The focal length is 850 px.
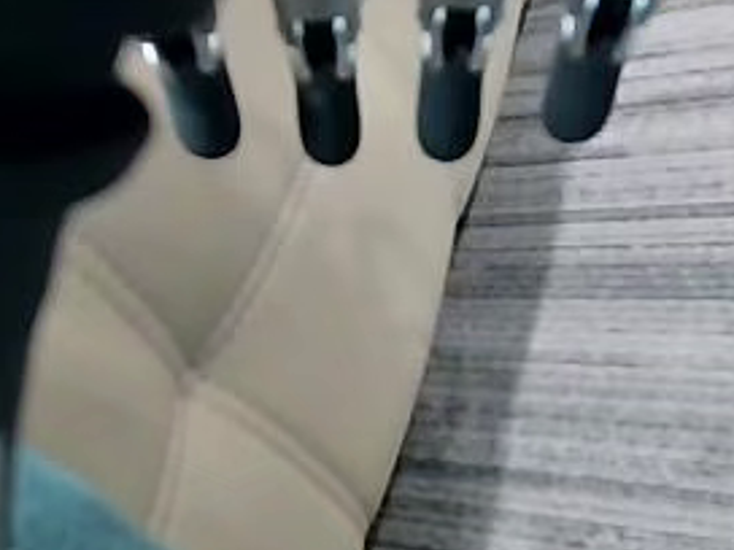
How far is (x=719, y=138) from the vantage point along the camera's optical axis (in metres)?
0.528

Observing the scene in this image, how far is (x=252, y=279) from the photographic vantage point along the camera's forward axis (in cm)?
31.3

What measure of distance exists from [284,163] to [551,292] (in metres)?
0.234

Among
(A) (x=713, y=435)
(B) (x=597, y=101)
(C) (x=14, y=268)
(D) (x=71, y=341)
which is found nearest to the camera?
(C) (x=14, y=268)

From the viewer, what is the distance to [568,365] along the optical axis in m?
0.474

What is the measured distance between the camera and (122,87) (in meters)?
0.062

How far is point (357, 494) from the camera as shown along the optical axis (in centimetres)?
36.5

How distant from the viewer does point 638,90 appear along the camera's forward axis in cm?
58.2

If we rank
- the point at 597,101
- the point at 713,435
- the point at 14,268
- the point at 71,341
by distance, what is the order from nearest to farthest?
the point at 14,268 → the point at 597,101 → the point at 71,341 → the point at 713,435

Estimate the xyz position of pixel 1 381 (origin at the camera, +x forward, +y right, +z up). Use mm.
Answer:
(63, -27, -8)

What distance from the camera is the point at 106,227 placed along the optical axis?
261 millimetres

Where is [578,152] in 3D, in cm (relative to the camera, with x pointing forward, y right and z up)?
(57.0, 14.2, 8.2)

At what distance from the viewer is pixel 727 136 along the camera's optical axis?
527 millimetres

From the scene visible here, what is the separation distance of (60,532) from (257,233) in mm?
206

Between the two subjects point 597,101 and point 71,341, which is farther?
point 71,341

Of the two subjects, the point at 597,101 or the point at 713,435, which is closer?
the point at 597,101

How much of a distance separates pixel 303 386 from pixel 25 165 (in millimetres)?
285

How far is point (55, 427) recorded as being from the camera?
0.234 metres

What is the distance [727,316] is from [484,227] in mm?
167

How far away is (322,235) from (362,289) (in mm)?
38

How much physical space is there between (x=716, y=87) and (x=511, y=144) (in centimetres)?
13.6

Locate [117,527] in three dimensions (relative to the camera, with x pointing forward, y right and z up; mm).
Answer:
(127, -37, -38)
